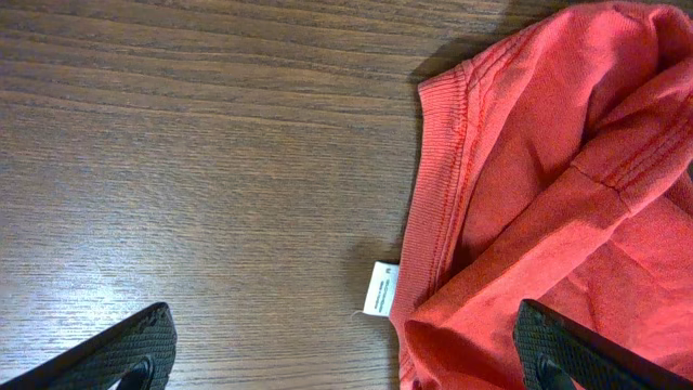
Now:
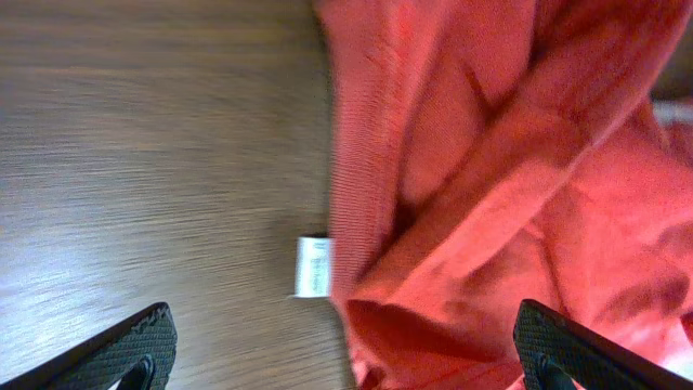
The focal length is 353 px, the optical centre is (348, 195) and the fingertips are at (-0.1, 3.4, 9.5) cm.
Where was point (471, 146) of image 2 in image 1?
[527, 203]
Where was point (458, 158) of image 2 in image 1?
[516, 212]
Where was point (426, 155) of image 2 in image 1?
[489, 207]
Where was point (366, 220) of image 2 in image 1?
[431, 254]
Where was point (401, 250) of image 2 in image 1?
[458, 282]
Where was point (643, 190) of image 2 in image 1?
[684, 259]
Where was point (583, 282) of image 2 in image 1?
[626, 341]
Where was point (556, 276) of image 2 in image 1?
[598, 327]
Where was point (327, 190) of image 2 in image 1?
[404, 225]
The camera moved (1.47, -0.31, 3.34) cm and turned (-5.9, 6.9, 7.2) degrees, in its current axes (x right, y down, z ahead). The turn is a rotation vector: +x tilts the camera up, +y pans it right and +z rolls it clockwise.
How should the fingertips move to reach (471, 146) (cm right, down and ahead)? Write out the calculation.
Same point in image 1: (527, 203)
Lens distortion: small
Without the rotation = (527, 203) rotated by (5.9, -6.9, -7.2) degrees = (475, 148)
Parallax in x = 475 - 471 = 4 px, too small to triangulate
Depth by eye ~ 13.7 cm
Right of the camera = (x - centre x) * depth / focal length = (471 - 348) * 13.7 / 353 = 4.8 cm
Down from the camera = (y - centre y) * depth / focal length = (146 - 195) * 13.7 / 353 = -1.9 cm
From the fingertips = (right, down, depth) - fingertips = (4.8, -1.9, 13.7) - (-0.1, 3.4, 9.5) = (4.9, -5.3, 4.2) cm
If I closed now, would that point be between the fingertips? no
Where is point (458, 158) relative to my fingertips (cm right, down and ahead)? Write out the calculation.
Same point in image 1: (516, 212)
Lens distortion: small
Without the rotation = (516, 212) rotated by (5.9, -6.9, -7.2) degrees = (466, 158)
Parallax in x = 466 - 458 = 8 px, too small to triangulate
Depth by eye ~ 13.7 cm
Right of the camera = (x - centre x) * depth / focal length = (458 - 348) * 13.7 / 353 = 4.3 cm
Down from the camera = (y - centre y) * depth / focal length = (158 - 195) * 13.7 / 353 = -1.4 cm
From the fingertips = (right, down, depth) - fingertips = (4.3, -1.4, 13.7) - (-0.1, 3.4, 9.5) = (4.4, -4.8, 4.2) cm
If I closed now, would that point be between the fingertips? no
